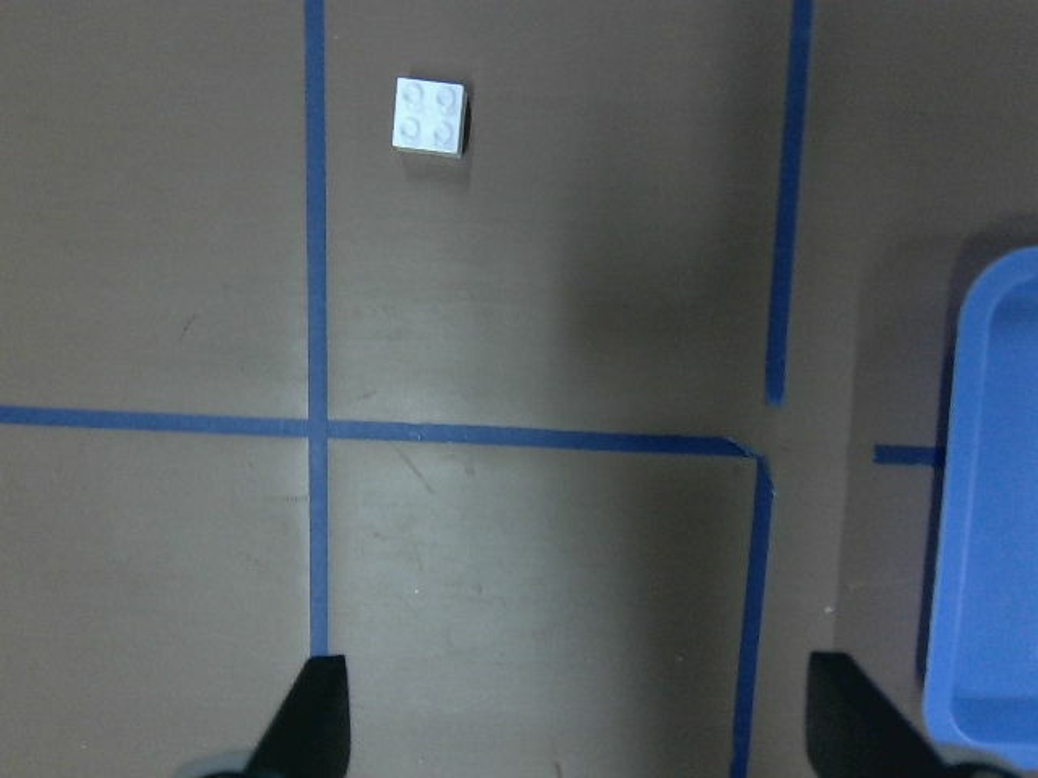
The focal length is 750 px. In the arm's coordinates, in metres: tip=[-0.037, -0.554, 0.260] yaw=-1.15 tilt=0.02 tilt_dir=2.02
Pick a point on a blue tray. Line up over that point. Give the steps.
Blue tray: at (982, 665)
Spot straight below the gripper: (560, 446)
Error right in the image ≈ 0.231 m
Error up in the image ≈ -0.128 m
Image right, in the arm's axes = (cos(yaw), sin(yaw)) = (cos(-1.15), sin(-1.15)) = (0.408, -0.913)
Image up, in the arm's axes = (-sin(yaw), cos(yaw)) = (0.913, 0.408)
Move = error right × image right + error up × image up = 0.231 × (0.408, -0.913) + (-0.128) × (0.913, 0.408) = (-0.023, -0.263) m
New position = tip + move = (-0.037, -0.554) + (-0.023, -0.263) = (-0.060, -0.817) m
Length of the move = √((-0.023)² + (-0.263)²) = 0.264 m
Lined up to begin with (within 0.02 m)? 0.264 ≥ 0.02, so no
